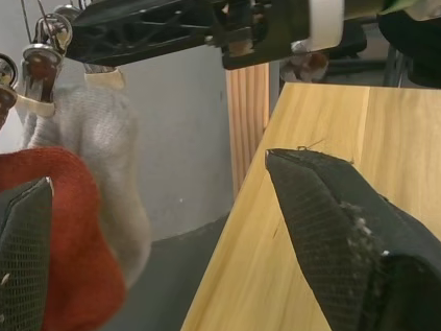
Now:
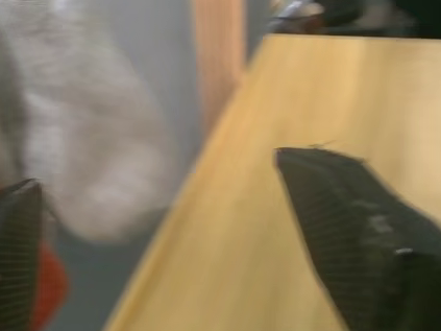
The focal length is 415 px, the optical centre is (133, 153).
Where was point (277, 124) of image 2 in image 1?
hidden
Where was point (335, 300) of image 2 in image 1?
on the gripper
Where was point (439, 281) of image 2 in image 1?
on the gripper
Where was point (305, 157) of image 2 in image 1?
on the gripper
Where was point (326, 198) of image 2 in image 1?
on the gripper
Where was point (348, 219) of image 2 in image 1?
on the gripper
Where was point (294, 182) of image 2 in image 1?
on the gripper
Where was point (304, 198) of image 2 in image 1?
on the gripper
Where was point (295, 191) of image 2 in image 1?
on the gripper
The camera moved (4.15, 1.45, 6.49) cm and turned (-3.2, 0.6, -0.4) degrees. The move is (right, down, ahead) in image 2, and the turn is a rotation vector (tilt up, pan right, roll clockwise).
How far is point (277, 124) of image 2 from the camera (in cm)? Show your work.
Match in image 1: hidden, so can't triangulate
Depth by eye ≈ 39.0 cm
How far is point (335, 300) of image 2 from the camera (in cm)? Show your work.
Match in image 1: it moves with the camera, so can't triangulate
Depth by eye ≈ 8.1 cm
